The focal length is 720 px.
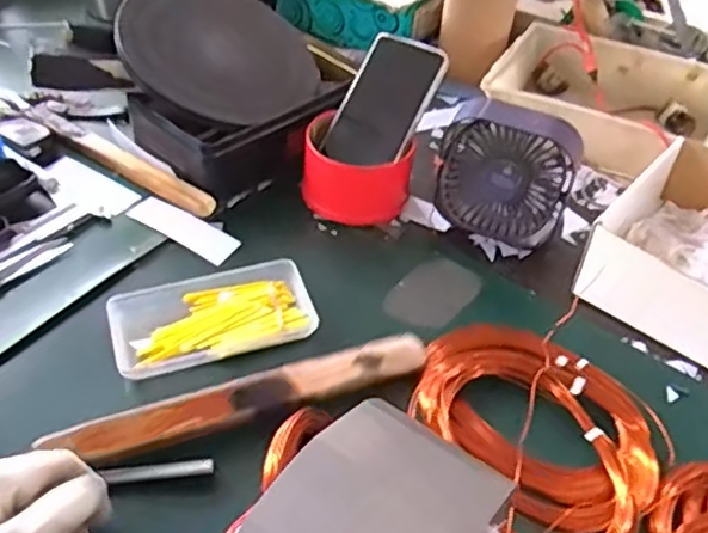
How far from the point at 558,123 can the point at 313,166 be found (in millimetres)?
224

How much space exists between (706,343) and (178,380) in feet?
1.335

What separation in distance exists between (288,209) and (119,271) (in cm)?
17.2

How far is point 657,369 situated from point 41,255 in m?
0.520

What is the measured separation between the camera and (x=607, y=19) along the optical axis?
0.872 metres

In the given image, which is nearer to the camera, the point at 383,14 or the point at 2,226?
the point at 2,226

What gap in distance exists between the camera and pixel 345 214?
687mm

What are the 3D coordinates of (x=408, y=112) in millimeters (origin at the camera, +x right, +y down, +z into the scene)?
(52, -146, 683)

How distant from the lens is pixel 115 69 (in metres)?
0.659

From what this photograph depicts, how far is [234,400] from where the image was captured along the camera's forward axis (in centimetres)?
50.1

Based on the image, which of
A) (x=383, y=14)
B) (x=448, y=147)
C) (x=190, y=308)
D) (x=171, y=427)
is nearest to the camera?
(x=171, y=427)

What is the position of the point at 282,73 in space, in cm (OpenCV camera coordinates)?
(-7.3, -19.6, 73.1)

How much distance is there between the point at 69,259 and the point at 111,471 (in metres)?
0.225

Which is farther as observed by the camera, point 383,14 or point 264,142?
point 383,14

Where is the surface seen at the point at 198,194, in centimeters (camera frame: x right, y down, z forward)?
(-14.5, -6.7, 67.0)

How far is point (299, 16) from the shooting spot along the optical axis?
3.089 ft

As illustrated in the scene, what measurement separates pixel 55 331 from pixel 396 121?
1.161 feet

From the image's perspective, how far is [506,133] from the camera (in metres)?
0.630

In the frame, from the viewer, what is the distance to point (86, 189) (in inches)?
26.91

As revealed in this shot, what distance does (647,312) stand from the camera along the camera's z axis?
581mm

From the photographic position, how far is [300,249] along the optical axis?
65.1 cm

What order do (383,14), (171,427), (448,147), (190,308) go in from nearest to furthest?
(171,427), (190,308), (448,147), (383,14)

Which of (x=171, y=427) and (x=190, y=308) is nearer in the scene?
(x=171, y=427)
